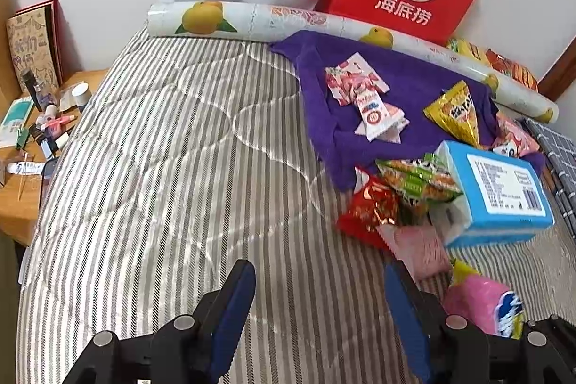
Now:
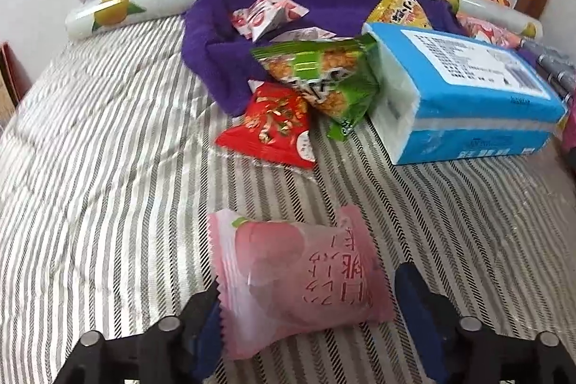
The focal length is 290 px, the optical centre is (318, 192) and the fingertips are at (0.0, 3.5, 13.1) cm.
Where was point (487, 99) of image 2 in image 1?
[507, 221]
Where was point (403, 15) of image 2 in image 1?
[460, 113]
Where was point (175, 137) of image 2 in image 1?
[296, 198]
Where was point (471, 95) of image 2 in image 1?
[499, 220]
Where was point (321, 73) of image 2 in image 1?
[421, 196]
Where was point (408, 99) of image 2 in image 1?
[463, 218]
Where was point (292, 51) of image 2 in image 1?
[404, 171]
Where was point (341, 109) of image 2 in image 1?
[420, 212]
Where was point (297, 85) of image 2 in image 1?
[401, 194]
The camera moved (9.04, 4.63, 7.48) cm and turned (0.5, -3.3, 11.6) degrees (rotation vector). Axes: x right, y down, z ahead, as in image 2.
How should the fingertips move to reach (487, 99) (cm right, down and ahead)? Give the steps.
In image 1: (507, 221)
Lens distortion: too large to triangulate
Depth ≈ 14.0 cm
Right of the camera ≈ 9.7 cm
Down from the camera ≈ -5.4 cm
Offset = (right, down, depth) − fingertips = (9.7, -5.4, 14.0) − (0.0, 3.5, 13.1) = (9.7, -8.9, 0.9) cm
Between the fingers? no
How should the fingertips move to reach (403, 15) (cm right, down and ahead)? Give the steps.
In image 1: (460, 113)
Lens distortion: too large to triangulate
Depth ≈ 24.5 cm
Right of the camera ≈ 8.6 cm
Down from the camera ≈ -18.0 cm
Offset = (right, down, depth) − fingertips = (8.6, -18.0, 24.5) − (0.0, 3.5, 13.1) = (8.6, -21.5, 11.4) cm
Between the fingers? no
